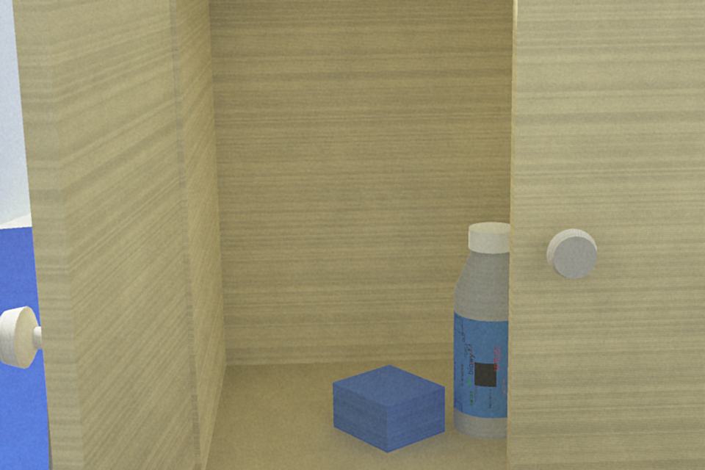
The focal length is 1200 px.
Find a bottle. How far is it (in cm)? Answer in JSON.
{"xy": [482, 334], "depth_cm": 76.3}
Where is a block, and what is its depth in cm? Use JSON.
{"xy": [388, 407], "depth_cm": 75.7}
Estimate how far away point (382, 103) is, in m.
0.875
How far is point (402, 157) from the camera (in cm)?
88.5
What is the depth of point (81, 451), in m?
0.520
